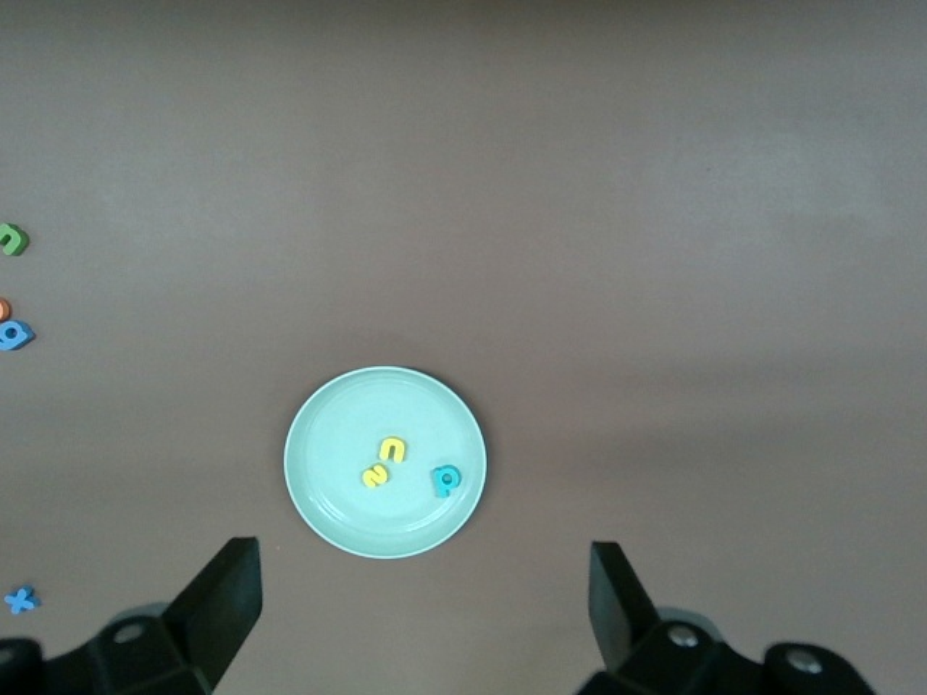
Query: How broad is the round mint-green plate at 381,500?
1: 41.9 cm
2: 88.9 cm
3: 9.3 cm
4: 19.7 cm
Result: 4
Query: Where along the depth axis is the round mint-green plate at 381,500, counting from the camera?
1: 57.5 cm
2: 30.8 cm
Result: 1
